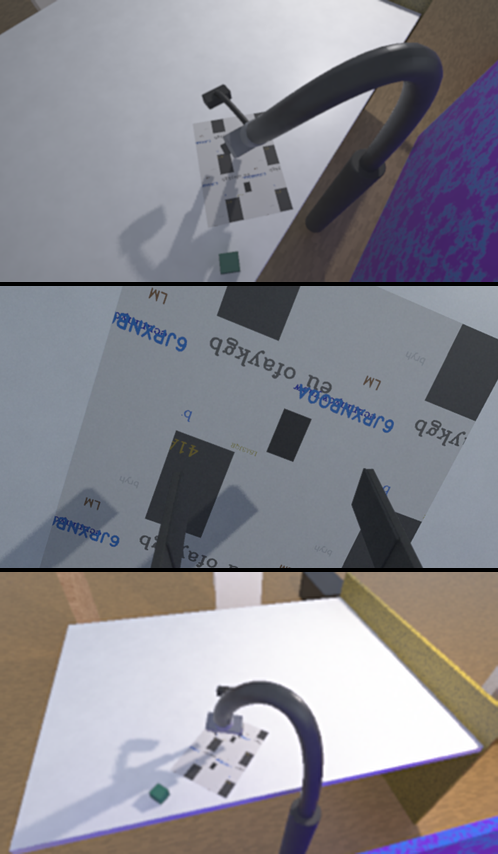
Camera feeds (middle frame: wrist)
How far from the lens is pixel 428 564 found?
0.631 ft

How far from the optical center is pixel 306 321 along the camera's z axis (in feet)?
0.533

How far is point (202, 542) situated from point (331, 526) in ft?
0.262

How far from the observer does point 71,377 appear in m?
0.166

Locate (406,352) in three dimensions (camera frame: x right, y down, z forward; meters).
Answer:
(0.087, -0.041, 0.167)

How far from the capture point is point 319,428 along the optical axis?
0.570 feet

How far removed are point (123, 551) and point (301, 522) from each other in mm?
111

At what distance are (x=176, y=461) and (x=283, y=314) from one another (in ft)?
0.336

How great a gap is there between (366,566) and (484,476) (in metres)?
0.090

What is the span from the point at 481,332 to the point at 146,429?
194mm

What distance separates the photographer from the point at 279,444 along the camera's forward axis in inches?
6.90

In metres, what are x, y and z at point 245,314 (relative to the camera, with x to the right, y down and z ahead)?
(-0.002, -0.060, 0.161)

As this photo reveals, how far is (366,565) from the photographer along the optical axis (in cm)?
19.1

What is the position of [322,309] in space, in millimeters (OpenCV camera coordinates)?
(39, -63, 161)

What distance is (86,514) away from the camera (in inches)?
7.13

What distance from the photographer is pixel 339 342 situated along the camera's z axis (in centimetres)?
16.5

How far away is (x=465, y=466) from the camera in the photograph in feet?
0.591
